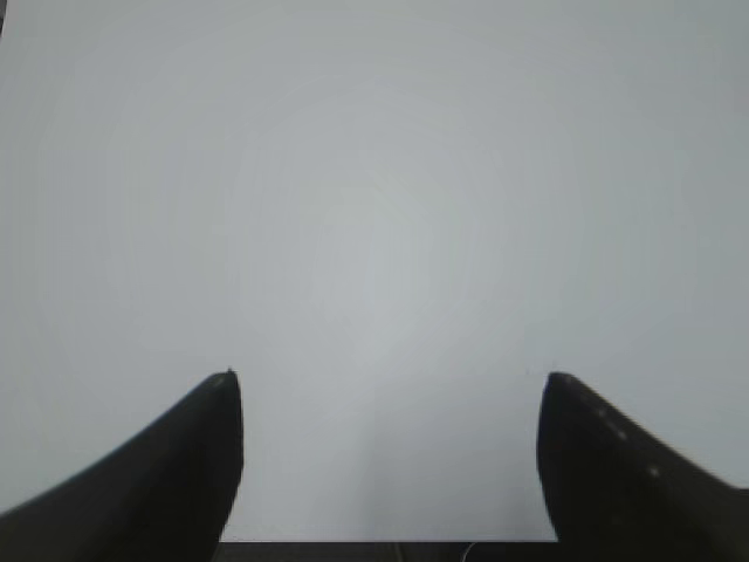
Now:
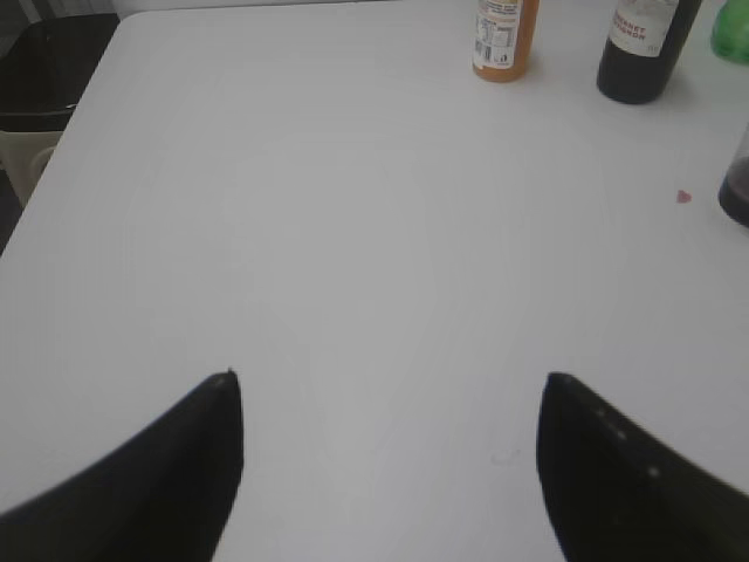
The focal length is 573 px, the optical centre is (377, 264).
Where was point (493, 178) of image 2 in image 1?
[570, 40]
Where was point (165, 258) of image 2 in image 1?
[183, 157]
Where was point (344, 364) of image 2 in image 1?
[386, 294]
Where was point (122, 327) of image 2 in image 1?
[148, 244]
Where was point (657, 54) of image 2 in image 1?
out of view
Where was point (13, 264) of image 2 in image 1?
[21, 165]
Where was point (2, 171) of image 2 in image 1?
out of view
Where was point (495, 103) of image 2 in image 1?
out of view
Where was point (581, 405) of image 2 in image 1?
on the gripper
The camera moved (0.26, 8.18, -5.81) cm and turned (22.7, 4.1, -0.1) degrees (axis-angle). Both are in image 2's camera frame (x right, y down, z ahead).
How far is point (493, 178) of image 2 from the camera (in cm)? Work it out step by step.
Same point in image 1: (570, 40)
Lens distortion: small
With the camera's turn undone = (570, 40) rotated by (-22.7, -4.1, 0.1) degrees = (514, 280)
Disparity in y = 280 - 178 = 102 px
Pixels from centre = 280 - 264 = 16 px
Depth = (focal length * move down - pixels from centre * move ahead) / disparity = (573 * 8.18 - 16 * (-5.81)) / 102 = (4687.14 - (-92.96)) / 102 = 4780.1 / 102 = 46.9 cm
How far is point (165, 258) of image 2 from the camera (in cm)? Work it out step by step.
Same point in image 1: (183, 157)
Lens distortion: small
With the camera's turn undone = (183, 157) rotated by (-22.7, -4.1, 0.1) degrees = (134, 387)
Disparity in y = 387 - 258 = 129 px
Pixels from centre = 387 - 264 = 123 px
Depth = (focal length * move down - pixels from centre * move ahead) / disparity = (573 * 8.18 - 123 * (-5.81)) / 129 = (4687.14 - (-714.63)) / 129 = 5401.77 / 129 = 41.9 cm
